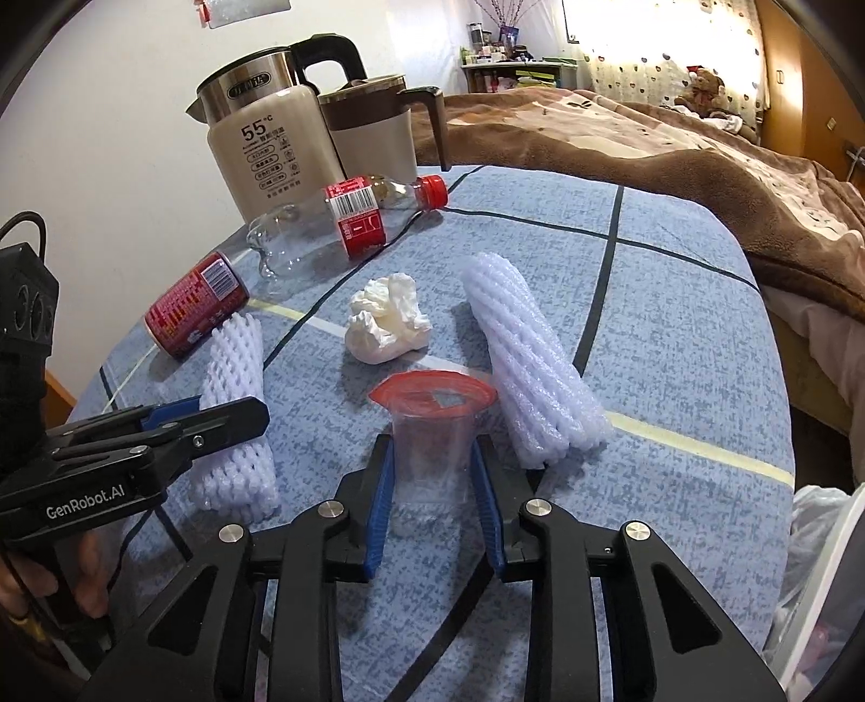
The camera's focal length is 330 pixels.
Scanning the photo bottom row first and moving up, which gets encountered later, the kettle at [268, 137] or the white tissue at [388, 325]? Answer: the kettle
Considering only the kettle and the white tissue, is the white tissue in the foreground or the background? Answer: the foreground
Would the NumPy slice img[:, :img.shape[1] // 2] include the kettle? Answer: yes
From which side should air be blown at the kettle to move it toward the photo's middle, left or right? Answer: left
In a y-up frame laid over the photo, is the y component of the offset vector from the white tissue toward the kettle positive or negative? Answer: positive
